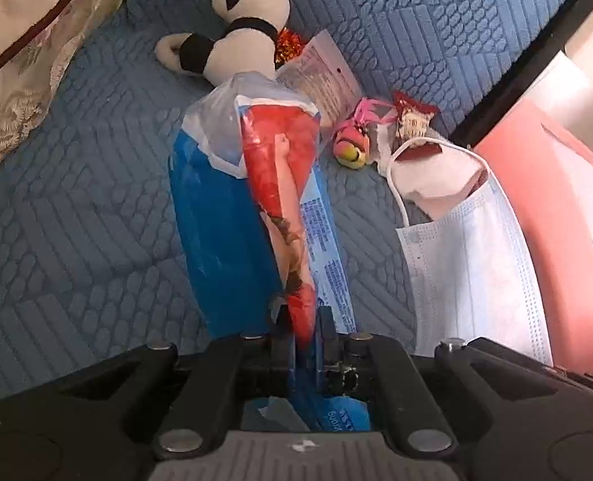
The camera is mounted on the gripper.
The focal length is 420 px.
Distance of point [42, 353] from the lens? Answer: Around 0.180 meters.
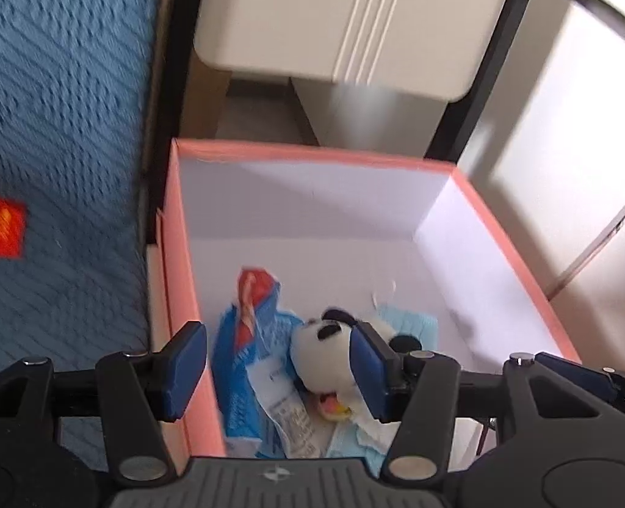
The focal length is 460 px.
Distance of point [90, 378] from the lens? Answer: Around 0.090 meters.
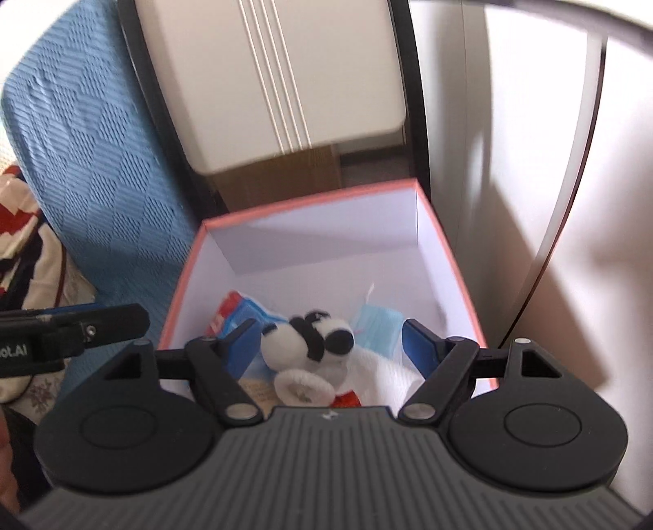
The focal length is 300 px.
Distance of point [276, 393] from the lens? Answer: Around 0.285 meters.
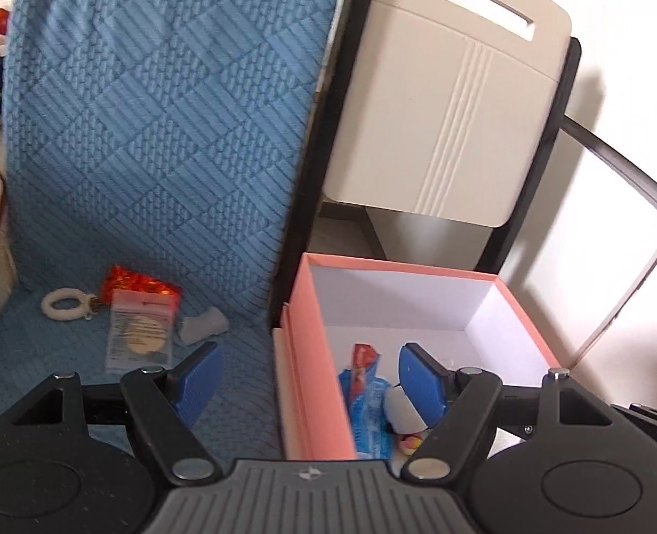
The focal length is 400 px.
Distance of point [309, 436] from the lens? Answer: Around 0.384 meters.
